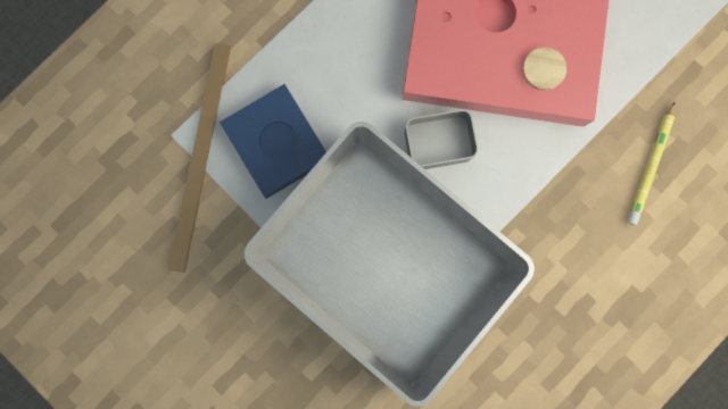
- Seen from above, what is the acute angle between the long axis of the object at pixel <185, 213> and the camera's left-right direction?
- 80°
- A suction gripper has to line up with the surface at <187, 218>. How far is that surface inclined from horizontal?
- 1°
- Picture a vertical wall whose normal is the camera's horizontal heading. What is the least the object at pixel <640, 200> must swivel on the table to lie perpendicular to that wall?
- 21°
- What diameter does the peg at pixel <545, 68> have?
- 4.4 cm
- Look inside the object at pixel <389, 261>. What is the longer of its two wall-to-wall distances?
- 21.1 cm
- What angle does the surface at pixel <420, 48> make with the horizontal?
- 0°
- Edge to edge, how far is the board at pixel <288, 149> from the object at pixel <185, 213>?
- 0.9 cm
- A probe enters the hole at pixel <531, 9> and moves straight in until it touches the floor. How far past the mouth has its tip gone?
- 0.3 cm
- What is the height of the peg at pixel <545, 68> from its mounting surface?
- 0.7 cm
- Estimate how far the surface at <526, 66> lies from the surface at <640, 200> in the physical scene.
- 18.9 cm
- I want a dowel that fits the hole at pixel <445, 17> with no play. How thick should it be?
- 1.2 cm
